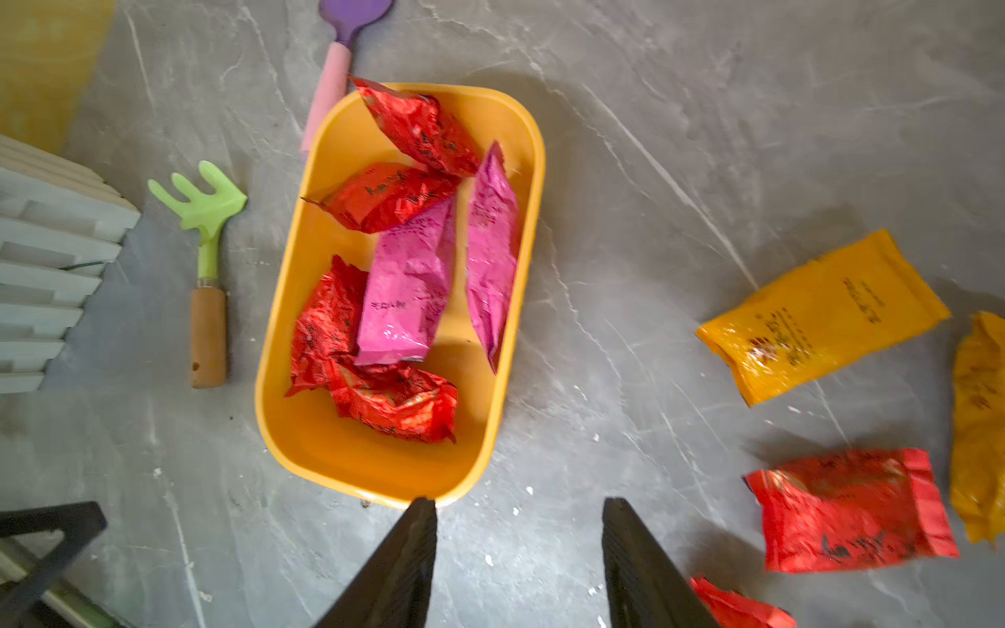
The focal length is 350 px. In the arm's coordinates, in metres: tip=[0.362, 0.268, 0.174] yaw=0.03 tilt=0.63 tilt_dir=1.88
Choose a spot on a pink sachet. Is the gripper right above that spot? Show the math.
Pink sachet: pixel (406, 297)
Going straight down, the gripper lands at: (557, 425)
Offset right in the image: about -0.098 m
Offset up in the image: about 0.081 m
Image right, in the arm's axes = (cos(yaw), sin(yaw)) = (cos(0.03), sin(0.03)) = (1.000, 0.030)
Image up, in the arm's axes = (-sin(yaw), cos(yaw)) = (-0.030, 1.000)
Move = offset right * image right + offset up * image up = -0.098 * (1.000, 0.030) + 0.081 * (-0.030, 1.000) = (-0.100, 0.078) m
Target = tip + move = (0.362, 0.268) + (-0.100, 0.078) = (0.262, 0.346) m
Distance to move = sqrt((-0.100)^2 + 0.078^2) = 0.127 m
Lined up (within 0.02 m)? 0.127 >= 0.02, so no
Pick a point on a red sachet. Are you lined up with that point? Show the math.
Red sachet: pixel (853, 506)
Going straight down, the gripper lands at: (557, 425)
Offset right in the image: about 0.162 m
Offset up in the image: about -0.030 m
Image right, in the arm's axes = (cos(yaw), sin(yaw)) = (cos(0.03), sin(0.03)) = (1.000, 0.030)
Image up, in the arm's axes = (-sin(yaw), cos(yaw)) = (-0.030, 1.000)
Move = offset right * image right + offset up * image up = 0.162 * (1.000, 0.030) + (-0.030) * (-0.030, 1.000) = (0.163, -0.025) m
Target = tip + move = (0.362, 0.268) + (0.163, -0.025) = (0.525, 0.243) m
Distance to move = sqrt(0.163^2 + (-0.025)^2) = 0.165 m
Lined up (within 0.02 m)? 0.165 >= 0.02, so no
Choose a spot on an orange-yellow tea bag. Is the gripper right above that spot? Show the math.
Orange-yellow tea bag: pixel (853, 302)
Going straight down, the gripper lands at: (557, 425)
Offset right in the image: about 0.167 m
Offset up in the image: about 0.075 m
Image right, in the arm's axes = (cos(yaw), sin(yaw)) = (cos(0.03), sin(0.03)) = (1.000, 0.030)
Image up, in the arm's axes = (-sin(yaw), cos(yaw)) = (-0.030, 1.000)
Move = offset right * image right + offset up * image up = 0.167 * (1.000, 0.030) + 0.075 * (-0.030, 1.000) = (0.165, 0.080) m
Target = tip + move = (0.362, 0.268) + (0.165, 0.080) = (0.527, 0.348) m
Distance to move = sqrt(0.165^2 + 0.080^2) = 0.183 m
Lined up (within 0.02 m)? 0.183 >= 0.02, so no
